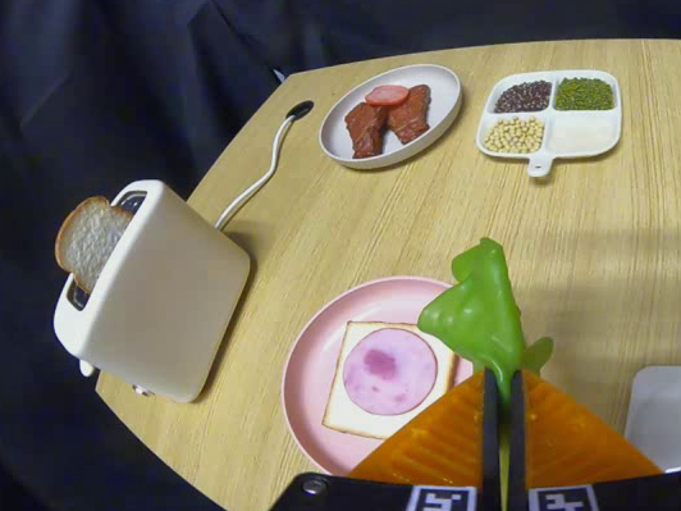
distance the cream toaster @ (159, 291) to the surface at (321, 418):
207 mm
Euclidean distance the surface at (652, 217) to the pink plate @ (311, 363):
340 mm
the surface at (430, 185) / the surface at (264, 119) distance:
464 mm
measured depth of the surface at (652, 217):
284 mm
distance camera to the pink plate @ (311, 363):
377 mm
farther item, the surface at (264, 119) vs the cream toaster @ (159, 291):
the surface at (264, 119)
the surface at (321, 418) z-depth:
343 mm
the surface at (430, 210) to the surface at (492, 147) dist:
103 mm
